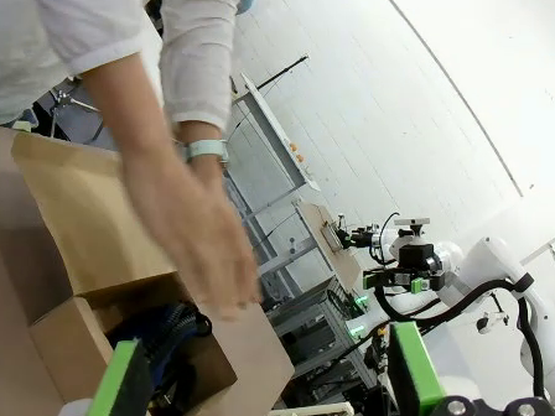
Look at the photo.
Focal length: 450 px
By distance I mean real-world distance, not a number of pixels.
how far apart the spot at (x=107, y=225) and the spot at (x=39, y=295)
About 12 centimetres apart.

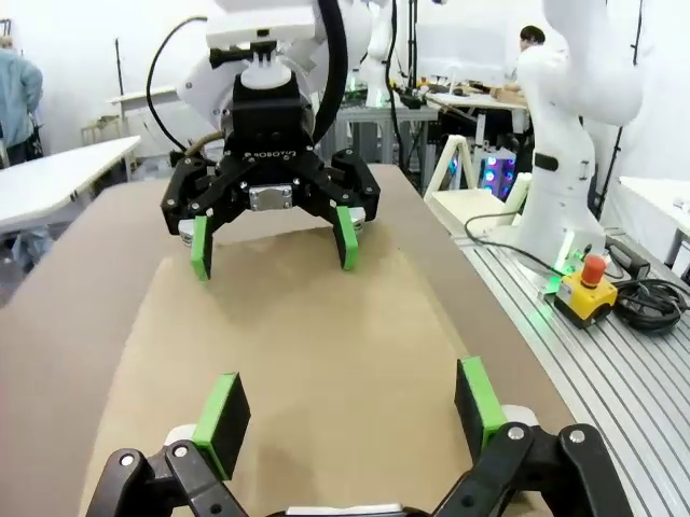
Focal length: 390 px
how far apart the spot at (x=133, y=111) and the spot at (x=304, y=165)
About 373 centimetres apart.

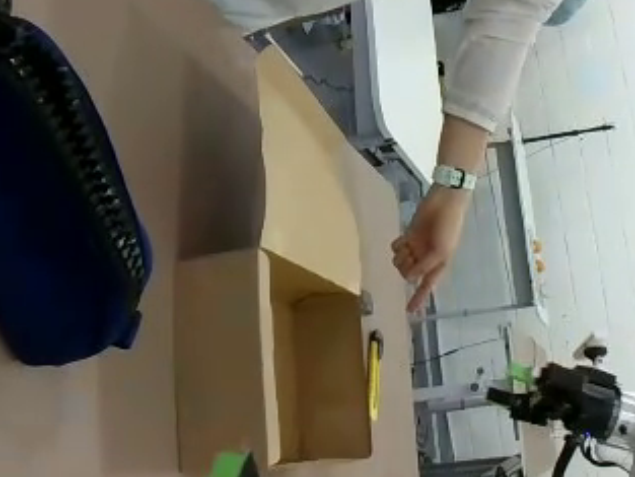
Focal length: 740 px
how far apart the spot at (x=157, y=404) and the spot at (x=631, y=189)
About 424 centimetres apart.

